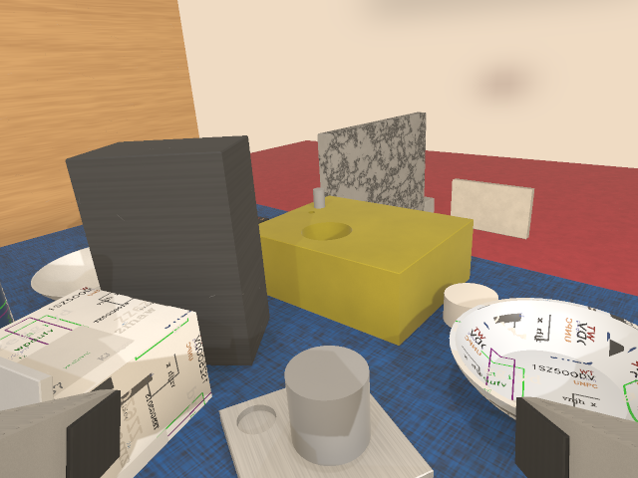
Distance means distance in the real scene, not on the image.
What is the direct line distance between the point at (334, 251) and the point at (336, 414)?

roughly 14 cm

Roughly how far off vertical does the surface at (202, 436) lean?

roughly 90 deg

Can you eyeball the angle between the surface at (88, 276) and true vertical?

roughly 51 deg

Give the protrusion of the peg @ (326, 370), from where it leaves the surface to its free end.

roughly 4 cm

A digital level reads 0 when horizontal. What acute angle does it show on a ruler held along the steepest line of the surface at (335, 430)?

roughly 90 deg

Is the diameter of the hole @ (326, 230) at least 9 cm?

no

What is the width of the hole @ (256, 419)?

roughly 2 cm

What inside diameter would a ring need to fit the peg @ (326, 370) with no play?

roughly 4 cm

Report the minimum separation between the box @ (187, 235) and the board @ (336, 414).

roughly 4 cm

